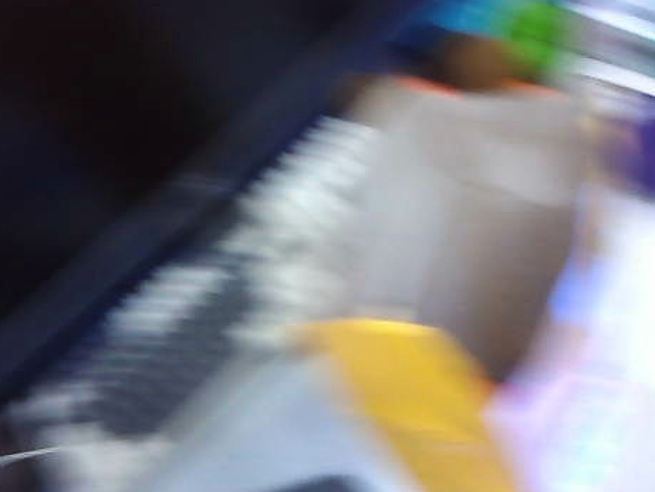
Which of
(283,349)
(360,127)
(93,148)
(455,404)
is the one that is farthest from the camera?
(360,127)

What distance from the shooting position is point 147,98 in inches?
18.05

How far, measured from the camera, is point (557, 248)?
345mm

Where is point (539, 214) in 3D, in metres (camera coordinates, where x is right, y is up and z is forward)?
(0.108, 0.016, 0.331)

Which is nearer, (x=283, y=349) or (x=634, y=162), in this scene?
(x=634, y=162)

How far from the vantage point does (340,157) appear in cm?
65.4

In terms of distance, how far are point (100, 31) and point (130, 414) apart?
12.67 inches

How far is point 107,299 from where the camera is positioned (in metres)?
0.65

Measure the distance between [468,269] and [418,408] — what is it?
0.15 metres

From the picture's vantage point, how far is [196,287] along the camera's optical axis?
0.61 metres

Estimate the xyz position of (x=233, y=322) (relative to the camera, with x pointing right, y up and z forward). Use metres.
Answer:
(-0.086, -0.070, 0.587)

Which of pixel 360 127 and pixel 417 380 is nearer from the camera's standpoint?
pixel 417 380

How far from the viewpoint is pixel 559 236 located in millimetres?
337

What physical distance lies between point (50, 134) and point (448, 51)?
376mm

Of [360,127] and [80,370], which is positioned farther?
[360,127]

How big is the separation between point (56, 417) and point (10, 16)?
1.173 ft

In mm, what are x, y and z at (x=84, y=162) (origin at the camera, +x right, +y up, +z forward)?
(-168, 57, 450)

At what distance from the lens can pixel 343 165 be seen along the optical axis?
0.65m

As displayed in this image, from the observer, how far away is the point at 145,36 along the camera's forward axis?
1.444ft

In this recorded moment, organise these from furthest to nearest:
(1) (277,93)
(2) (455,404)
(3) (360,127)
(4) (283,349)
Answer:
(3) (360,127)
(4) (283,349)
(1) (277,93)
(2) (455,404)

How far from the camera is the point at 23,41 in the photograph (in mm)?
394

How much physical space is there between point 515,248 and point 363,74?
1.235 feet
